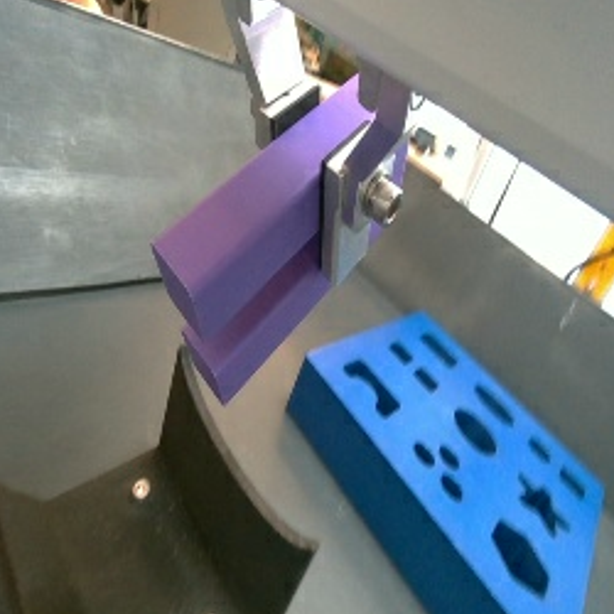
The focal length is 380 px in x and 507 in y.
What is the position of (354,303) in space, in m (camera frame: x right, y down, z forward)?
(0.069, -0.004, 0.554)

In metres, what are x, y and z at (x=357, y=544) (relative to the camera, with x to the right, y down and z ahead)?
(0.038, 0.134, 0.287)

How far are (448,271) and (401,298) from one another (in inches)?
2.96

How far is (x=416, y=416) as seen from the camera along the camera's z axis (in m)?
0.334

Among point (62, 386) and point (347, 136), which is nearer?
point (347, 136)

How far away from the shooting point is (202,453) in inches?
8.97

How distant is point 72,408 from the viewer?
262 mm

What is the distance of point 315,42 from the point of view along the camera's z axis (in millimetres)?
2948

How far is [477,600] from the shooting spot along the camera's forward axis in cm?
24.7

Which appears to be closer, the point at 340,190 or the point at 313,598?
the point at 340,190

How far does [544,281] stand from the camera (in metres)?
0.498

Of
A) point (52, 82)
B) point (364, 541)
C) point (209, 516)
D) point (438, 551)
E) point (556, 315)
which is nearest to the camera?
point (209, 516)

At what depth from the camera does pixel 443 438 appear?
1.080ft

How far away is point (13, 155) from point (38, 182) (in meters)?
0.022

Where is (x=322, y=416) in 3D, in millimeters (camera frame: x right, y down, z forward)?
(13, 69, 322)

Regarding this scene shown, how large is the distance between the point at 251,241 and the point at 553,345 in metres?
0.496

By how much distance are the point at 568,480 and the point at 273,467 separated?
295 millimetres

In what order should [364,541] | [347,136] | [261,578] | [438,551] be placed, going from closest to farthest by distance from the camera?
[347,136]
[261,578]
[438,551]
[364,541]

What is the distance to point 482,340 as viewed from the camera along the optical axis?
53.2cm

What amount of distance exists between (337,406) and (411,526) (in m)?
0.084

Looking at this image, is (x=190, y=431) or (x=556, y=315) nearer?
(x=190, y=431)

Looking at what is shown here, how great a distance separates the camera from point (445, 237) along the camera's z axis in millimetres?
564

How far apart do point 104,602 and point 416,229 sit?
0.520m
